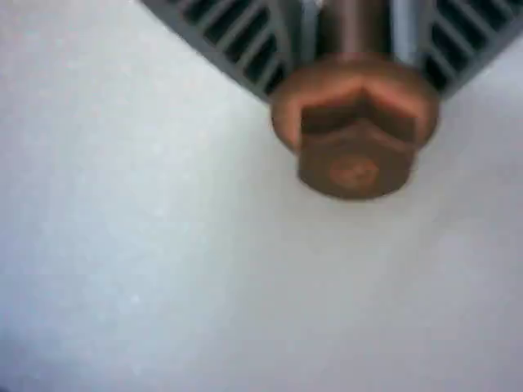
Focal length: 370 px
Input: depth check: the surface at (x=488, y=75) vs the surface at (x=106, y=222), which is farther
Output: It would be the surface at (x=106, y=222).
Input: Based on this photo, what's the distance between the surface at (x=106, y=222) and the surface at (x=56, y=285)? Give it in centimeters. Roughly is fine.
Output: Around 4cm.
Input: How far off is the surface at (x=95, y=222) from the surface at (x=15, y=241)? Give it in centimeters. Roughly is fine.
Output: ~4cm
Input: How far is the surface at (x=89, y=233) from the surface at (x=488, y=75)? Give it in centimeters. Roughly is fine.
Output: 16cm or so.
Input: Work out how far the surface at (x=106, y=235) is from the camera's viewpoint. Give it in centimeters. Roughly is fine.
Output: Roughly 15cm from the viewpoint.
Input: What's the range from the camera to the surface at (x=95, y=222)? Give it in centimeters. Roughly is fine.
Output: Maybe 15cm.
